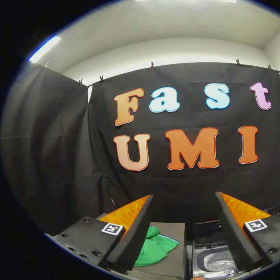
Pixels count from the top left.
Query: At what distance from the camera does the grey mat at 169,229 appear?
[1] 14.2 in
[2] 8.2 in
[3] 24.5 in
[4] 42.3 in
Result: 1
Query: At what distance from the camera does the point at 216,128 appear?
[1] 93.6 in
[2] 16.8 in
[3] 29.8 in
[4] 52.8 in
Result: 3
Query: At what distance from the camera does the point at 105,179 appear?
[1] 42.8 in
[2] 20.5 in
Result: 1
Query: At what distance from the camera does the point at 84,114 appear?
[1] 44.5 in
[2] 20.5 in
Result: 1
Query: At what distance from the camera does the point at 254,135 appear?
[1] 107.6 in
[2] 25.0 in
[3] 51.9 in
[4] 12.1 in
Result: 2
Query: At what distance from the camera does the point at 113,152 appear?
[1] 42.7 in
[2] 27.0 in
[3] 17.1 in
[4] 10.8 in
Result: 1
